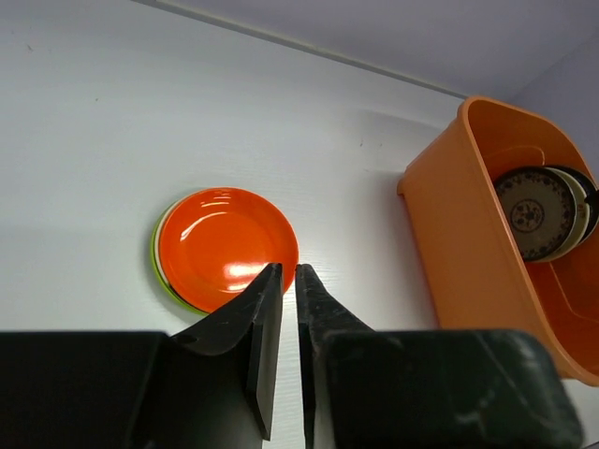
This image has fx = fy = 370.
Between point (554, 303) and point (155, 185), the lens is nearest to point (155, 185).
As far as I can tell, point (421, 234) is 53.5 centimeters from the camera.
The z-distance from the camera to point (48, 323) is 31.2 centimeters.
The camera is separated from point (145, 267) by 36.7 centimeters.
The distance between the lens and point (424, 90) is 76.9 centimeters.
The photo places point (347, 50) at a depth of 70.9 centimeters.
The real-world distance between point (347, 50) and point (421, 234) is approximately 40.4 centimeters.
